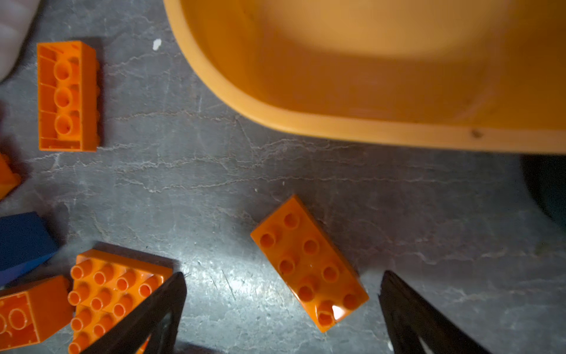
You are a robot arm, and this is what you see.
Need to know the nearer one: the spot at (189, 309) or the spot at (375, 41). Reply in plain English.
In this photo, of the spot at (189, 309) and the spot at (375, 41), the one closer to the camera is the spot at (375, 41).
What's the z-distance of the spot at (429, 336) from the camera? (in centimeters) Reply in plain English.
In camera coordinates, the spot at (429, 336) has a depth of 6.3 cm.
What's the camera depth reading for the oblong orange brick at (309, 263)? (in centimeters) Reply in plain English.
The oblong orange brick at (309, 263) appears at a camera distance of 10.6 cm.
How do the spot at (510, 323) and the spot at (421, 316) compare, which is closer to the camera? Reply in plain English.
Of the spot at (510, 323) and the spot at (421, 316), the one in front from the camera's view is the spot at (421, 316).
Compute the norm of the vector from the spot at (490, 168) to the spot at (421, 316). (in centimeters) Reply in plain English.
The spot at (421, 316) lies at a distance from the spot at (490, 168) of about 9.7 cm.
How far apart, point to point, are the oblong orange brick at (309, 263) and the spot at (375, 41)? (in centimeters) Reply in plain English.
The 3D distance between the oblong orange brick at (309, 263) and the spot at (375, 41) comes to 12.2 cm.
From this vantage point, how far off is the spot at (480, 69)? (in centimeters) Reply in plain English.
From the lens, the spot at (480, 69) is about 10.8 cm away.
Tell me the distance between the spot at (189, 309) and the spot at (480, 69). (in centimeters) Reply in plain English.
The spot at (189, 309) and the spot at (480, 69) are 22.2 cm apart.
